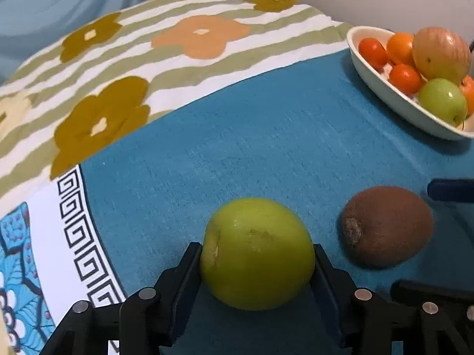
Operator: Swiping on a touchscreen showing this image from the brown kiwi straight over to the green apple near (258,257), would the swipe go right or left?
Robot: left
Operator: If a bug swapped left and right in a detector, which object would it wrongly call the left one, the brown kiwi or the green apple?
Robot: the brown kiwi
